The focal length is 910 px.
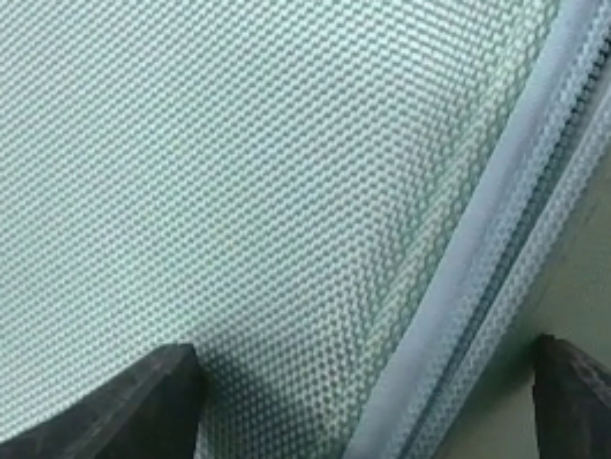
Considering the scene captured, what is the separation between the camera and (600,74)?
11.3 cm

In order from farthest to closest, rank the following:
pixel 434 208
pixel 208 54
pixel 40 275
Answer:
pixel 40 275 → pixel 208 54 → pixel 434 208

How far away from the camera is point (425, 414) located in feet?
0.405

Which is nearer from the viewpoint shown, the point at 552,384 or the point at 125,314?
the point at 552,384

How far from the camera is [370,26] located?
123 millimetres

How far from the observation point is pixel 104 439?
101mm

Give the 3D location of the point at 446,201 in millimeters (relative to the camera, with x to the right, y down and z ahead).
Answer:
(18, -4, 117)

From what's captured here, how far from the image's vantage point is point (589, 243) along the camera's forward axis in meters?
0.132

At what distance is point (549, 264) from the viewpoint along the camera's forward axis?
0.404 feet

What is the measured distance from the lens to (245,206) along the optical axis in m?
0.135

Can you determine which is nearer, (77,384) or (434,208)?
(434,208)

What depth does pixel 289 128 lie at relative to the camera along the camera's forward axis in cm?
13.0

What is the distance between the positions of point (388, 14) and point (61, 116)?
64 millimetres

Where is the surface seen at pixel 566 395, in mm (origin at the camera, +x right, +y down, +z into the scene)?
(35, 22, 120)

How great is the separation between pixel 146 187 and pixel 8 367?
0.046 metres

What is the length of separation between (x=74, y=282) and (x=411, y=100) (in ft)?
0.226

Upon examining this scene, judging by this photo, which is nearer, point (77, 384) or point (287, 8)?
point (287, 8)

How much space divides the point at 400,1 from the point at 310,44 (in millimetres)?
15

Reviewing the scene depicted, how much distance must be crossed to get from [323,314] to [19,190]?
2.62 inches

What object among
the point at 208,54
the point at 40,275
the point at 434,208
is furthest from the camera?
the point at 40,275

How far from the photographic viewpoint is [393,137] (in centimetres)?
12.0

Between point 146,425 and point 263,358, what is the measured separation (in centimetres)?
2.3

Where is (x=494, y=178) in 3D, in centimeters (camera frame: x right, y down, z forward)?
(2.4, -0.6, 11.5)
